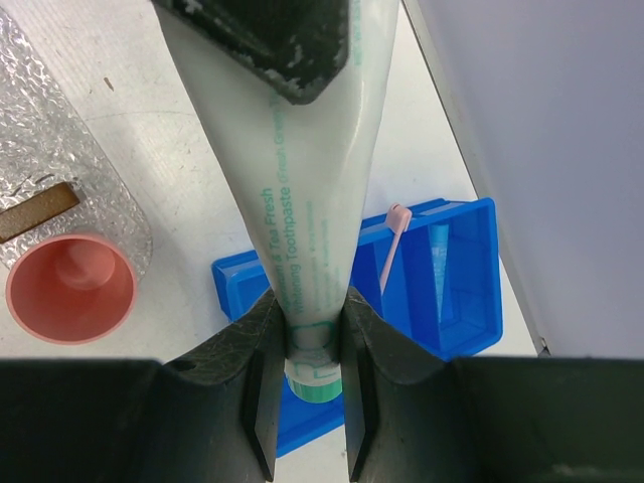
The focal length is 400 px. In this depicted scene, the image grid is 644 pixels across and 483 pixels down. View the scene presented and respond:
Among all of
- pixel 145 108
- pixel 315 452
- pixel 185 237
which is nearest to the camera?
pixel 145 108

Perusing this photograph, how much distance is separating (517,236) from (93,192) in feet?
1.987

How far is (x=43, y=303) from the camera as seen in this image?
0.301 metres

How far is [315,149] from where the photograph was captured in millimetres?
84

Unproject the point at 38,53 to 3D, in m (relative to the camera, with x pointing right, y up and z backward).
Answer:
(-0.239, 0.158, -0.332)

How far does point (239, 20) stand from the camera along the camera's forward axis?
0.194 feet

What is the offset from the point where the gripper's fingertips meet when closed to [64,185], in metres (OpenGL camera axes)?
(-0.183, 0.058, -0.137)

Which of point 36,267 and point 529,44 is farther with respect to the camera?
point 529,44

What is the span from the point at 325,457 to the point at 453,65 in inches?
22.01

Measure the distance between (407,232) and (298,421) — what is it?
0.855 ft

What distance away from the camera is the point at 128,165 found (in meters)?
0.375

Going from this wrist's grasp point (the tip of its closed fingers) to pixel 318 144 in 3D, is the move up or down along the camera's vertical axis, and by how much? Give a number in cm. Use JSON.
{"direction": "up", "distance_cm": 3.9}

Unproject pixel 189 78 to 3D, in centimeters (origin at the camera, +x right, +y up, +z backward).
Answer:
(-2.6, 3.2, -7.9)

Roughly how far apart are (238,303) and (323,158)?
292 mm

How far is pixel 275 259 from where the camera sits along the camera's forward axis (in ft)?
0.333

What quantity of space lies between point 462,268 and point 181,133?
401mm

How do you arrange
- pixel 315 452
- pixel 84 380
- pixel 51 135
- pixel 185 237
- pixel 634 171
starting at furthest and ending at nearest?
pixel 315 452, pixel 634 171, pixel 185 237, pixel 51 135, pixel 84 380

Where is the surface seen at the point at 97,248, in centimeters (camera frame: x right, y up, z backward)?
(-20.8, -0.7, -36.6)

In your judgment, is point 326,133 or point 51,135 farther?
point 51,135

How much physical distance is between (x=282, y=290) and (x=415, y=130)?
0.468m

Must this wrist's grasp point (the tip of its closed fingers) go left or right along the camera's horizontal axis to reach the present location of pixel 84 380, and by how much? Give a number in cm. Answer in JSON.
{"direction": "left", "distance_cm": 1.6}

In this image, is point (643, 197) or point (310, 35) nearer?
point (310, 35)

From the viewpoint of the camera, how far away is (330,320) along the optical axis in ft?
0.387

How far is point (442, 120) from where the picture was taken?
1.789 feet

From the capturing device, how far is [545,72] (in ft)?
1.472

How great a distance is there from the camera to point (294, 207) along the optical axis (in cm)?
9.2

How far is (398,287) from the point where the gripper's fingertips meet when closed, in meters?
0.412
